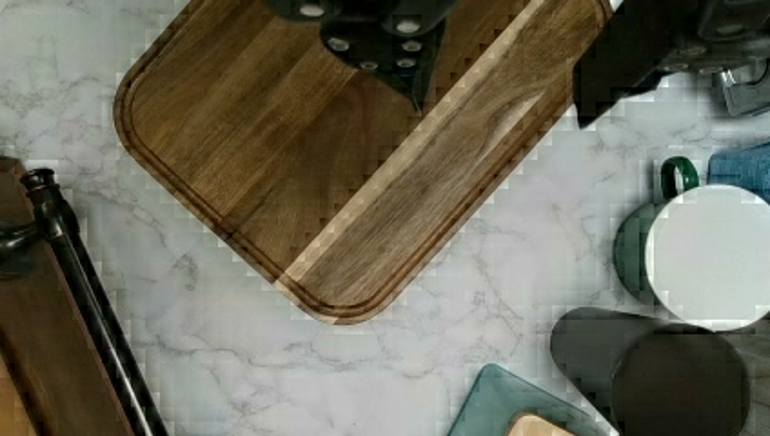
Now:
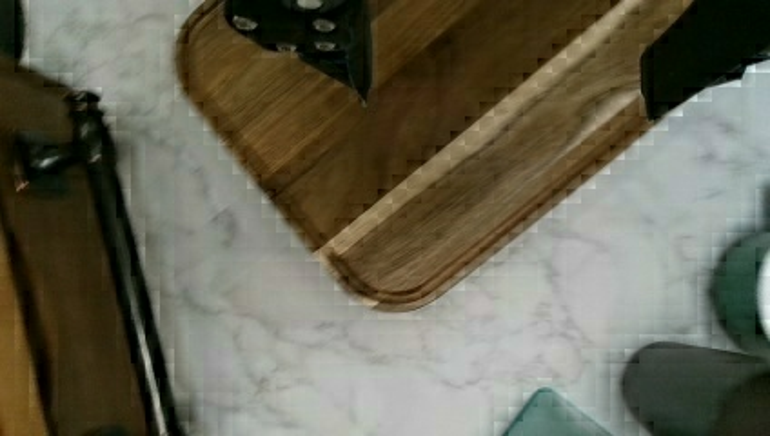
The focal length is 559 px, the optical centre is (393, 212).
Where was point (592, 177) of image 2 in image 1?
[507, 176]
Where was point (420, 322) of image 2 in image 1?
[377, 327]
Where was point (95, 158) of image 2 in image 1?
[59, 234]
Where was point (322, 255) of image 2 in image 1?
[281, 284]
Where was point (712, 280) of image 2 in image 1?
[613, 250]
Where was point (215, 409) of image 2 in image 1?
out of view
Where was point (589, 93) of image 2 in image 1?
[492, 107]
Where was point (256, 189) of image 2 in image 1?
[212, 233]
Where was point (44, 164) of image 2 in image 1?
[9, 245]
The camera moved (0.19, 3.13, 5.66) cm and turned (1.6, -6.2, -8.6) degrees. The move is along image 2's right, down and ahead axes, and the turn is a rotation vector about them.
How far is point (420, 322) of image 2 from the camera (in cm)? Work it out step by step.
Same point in image 1: (377, 327)
Lens distortion: small
Without the rotation = (377, 327) rotated by (-1.6, 6.2, 8.6) degrees = (419, 344)
Shift in y = 344 − 322 = 22 px
Pixels from centre = 344 − 212 = 132 px
Depth = (focal length × move down − pixels from centre × move ahead) / shift = (559 × 3.13 − 132 × 5.66) / 22 = (1749.67 − 747.12) / 22 = 1002.55 / 22 = 45.6 cm
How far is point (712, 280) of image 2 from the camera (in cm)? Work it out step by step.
Same point in image 1: (613, 250)
Lens distortion: small
Without the rotation = (613, 250) rotated by (-1.6, 6.2, 8.6) degrees = (677, 307)
Shift in x = 677 − 712 = -35 px
Pixels from centre = 677 − 393 = 284 px
Depth = (focal length × move right − pixels from centre × move ahead) / shift = (559 × 0.19 − 284 × 5.66) / (-35) = (106.21 − 1607.44) / (-35) = -1501.23 / (-35) = 42.9 cm
